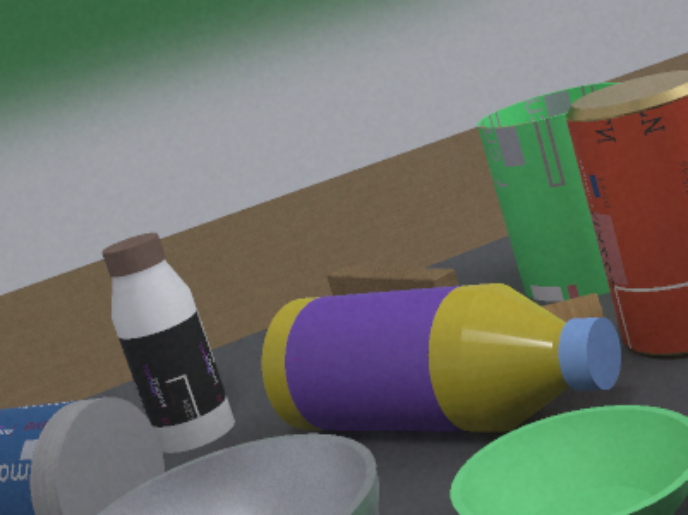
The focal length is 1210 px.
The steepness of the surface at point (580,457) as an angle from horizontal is 50 degrees.
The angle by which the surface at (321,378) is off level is 79 degrees.
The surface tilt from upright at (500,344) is 31 degrees.
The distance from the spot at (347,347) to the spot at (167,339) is 11.6 centimetres.
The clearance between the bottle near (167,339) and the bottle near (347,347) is 5.9 centimetres.
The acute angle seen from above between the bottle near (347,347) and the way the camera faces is 49 degrees.
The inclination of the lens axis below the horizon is 13 degrees.
